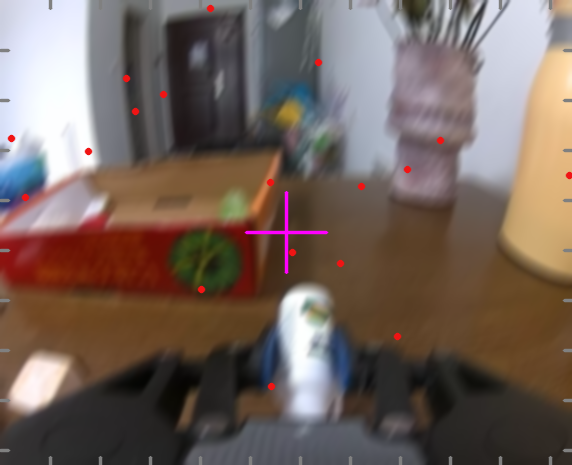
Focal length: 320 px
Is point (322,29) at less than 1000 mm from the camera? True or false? False.
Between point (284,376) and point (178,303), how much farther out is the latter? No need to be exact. 140 mm.
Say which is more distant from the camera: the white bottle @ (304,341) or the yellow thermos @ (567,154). The yellow thermos.
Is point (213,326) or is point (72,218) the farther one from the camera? Point (72,218).
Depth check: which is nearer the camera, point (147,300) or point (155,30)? Point (147,300).
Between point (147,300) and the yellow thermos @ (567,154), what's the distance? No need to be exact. 427 mm.
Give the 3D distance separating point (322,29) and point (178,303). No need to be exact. 2869 mm.
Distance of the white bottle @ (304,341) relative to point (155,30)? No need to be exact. 4889 mm.
